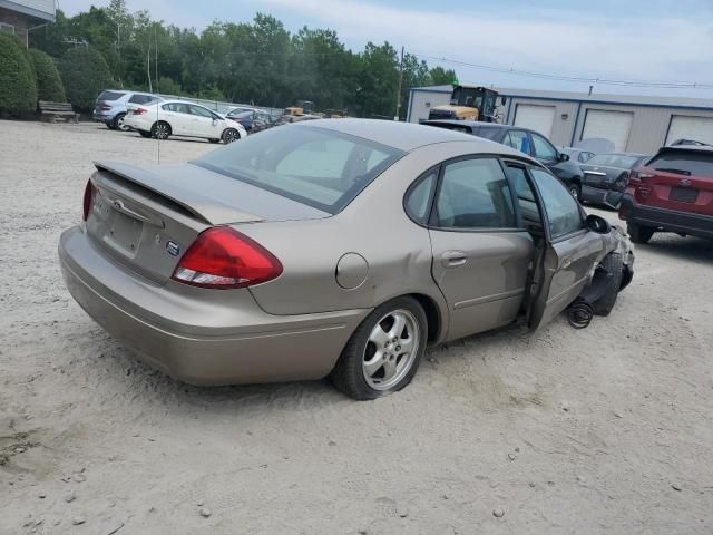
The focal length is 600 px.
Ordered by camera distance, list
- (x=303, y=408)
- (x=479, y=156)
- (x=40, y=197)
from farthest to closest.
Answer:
(x=40, y=197)
(x=479, y=156)
(x=303, y=408)

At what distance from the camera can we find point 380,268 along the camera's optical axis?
3.06m

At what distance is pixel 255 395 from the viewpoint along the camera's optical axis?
11.0 ft

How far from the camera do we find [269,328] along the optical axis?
275cm

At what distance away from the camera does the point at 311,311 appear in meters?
2.86

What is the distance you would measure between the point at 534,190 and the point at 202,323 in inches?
103

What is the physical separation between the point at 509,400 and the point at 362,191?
5.31 ft

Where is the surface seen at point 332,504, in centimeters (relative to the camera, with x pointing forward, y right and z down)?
(258, -10, 102)

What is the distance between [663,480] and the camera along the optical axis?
305cm

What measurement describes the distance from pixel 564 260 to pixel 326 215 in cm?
199

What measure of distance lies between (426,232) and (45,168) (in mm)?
9183

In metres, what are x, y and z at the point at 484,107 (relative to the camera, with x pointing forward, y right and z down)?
(23.94, 5.10, -6.39)

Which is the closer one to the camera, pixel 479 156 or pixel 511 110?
pixel 479 156

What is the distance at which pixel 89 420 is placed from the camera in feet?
9.70

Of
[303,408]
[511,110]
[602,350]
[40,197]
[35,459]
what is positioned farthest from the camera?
[511,110]

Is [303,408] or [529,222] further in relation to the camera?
[529,222]

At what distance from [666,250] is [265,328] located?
839 centimetres

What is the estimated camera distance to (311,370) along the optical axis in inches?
121

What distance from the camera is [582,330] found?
5.12m

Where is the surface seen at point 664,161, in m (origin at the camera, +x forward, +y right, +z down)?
(8.59, 4.42, -1.53)

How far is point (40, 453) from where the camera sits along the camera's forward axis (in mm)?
2674

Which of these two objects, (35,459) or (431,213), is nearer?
(35,459)

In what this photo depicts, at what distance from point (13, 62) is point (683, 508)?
24.0 m
